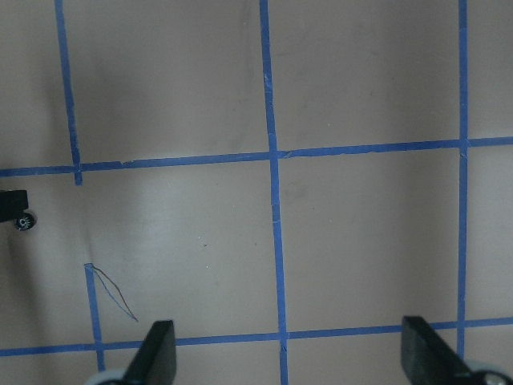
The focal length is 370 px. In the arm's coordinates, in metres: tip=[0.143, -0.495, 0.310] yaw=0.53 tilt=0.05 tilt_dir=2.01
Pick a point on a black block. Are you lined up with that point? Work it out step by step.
Black block: at (10, 200)
Going straight down, the gripper lands at: (267, 221)
Offset right in the image ≈ -0.247 m
Offset up in the image ≈ 0.042 m
Image right, in the arm's axes = (cos(yaw), sin(yaw)) = (cos(0.53), sin(0.53)) = (0.863, 0.506)
Image up, in the arm's axes = (-sin(yaw), cos(yaw)) = (-0.506, 0.863)
Move = offset right × image right + offset up × image up = -0.247 × (0.863, 0.506) + 0.042 × (-0.506, 0.863) = (-0.234, -0.089) m
Goal = tip + move = (0.143, -0.495) + (-0.234, -0.089) = (-0.091, -0.584) m
Length of the move = √((-0.234)² + (-0.089)²) = 0.250 m
Lined up (within 0.02 m)? 0.250 ≥ 0.02, so no
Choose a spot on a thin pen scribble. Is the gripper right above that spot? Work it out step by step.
Thin pen scribble: at (117, 289)
Going straight down, the gripper lands at: (267, 221)
Offset right in the image ≈ -0.197 m
Offset up in the image ≈ -0.087 m
Image right, in the arm's axes = (cos(yaw), sin(yaw)) = (cos(0.53), sin(0.53)) = (0.863, 0.506)
Image up, in the arm's axes = (-sin(yaw), cos(yaw)) = (-0.506, 0.863)
Move = offset right × image right + offset up × image up = -0.197 × (0.863, 0.506) + (-0.087) × (-0.506, 0.863) = (-0.126, -0.175) m
Goal = tip + move = (0.143, -0.495) + (-0.126, -0.175) = (0.017, -0.670) m
Length of the move = √((-0.126)² + (-0.175)²) = 0.216 m
Lined up (within 0.02 m)? 0.216 ≥ 0.02, so no
